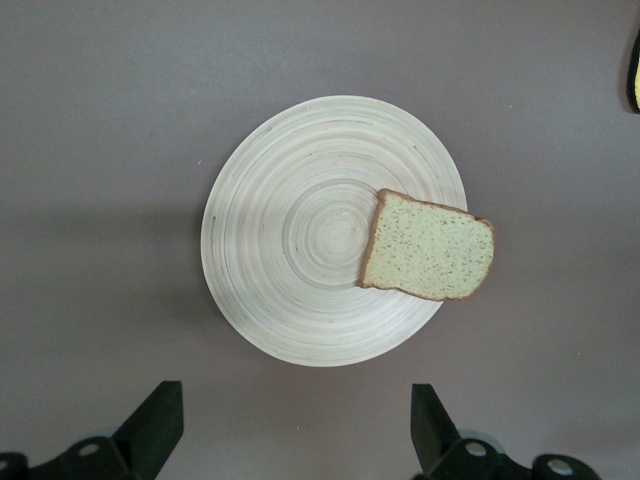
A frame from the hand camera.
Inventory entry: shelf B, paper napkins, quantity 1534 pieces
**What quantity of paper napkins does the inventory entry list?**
The entry lists 1534 pieces of paper napkins.

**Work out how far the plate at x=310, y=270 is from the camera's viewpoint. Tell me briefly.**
Looks like 44.9 centimetres.

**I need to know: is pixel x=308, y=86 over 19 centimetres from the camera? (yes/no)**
Yes

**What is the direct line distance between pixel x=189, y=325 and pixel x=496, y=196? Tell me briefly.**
Estimated: 40.9 centimetres.

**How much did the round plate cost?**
I can't tell the plate's price from a photo.

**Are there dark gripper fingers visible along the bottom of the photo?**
Yes, two dark gripper fingers show at the bottom edge.

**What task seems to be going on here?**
Handling a bread slice on a plate

